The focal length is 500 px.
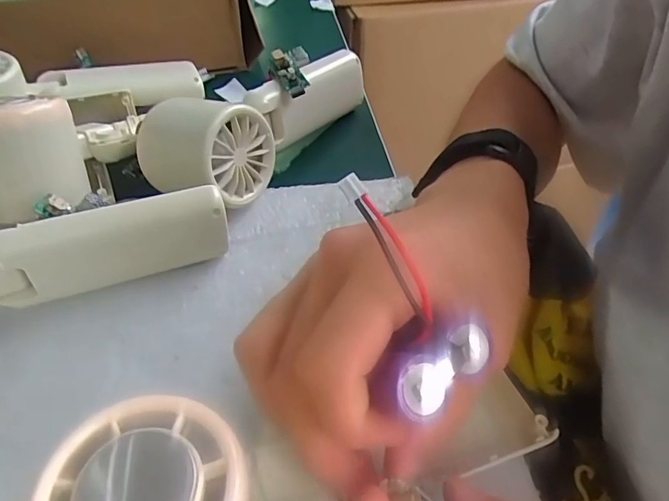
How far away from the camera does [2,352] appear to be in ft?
0.71

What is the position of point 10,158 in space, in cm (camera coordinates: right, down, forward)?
(-15.4, -4.4, 23.6)

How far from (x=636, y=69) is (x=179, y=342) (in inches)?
10.92

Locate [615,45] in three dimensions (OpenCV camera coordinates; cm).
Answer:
(15.2, -11.1, 26.8)

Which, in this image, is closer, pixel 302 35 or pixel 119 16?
pixel 119 16

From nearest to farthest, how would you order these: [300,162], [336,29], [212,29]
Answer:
[300,162] < [212,29] < [336,29]

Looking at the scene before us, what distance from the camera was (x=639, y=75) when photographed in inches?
10.71

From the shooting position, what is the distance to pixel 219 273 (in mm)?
253

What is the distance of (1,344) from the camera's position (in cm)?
21.9

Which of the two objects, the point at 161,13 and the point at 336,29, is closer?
the point at 161,13

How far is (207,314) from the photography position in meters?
0.23

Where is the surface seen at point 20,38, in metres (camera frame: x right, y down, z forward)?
(-0.230, -0.156, 0.364)

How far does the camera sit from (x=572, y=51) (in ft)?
0.96

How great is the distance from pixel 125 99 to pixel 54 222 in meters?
0.13

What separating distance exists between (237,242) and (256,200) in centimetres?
3.0

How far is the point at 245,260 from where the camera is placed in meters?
0.26

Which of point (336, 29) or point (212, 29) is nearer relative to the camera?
point (212, 29)

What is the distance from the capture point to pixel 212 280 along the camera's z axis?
0.818ft

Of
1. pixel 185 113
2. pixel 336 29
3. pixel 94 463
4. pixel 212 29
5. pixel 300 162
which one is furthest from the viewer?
pixel 336 29

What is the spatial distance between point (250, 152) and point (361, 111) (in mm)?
127

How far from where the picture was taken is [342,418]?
133 millimetres

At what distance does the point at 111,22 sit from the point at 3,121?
0.16 meters

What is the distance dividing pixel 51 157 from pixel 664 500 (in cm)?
34.4
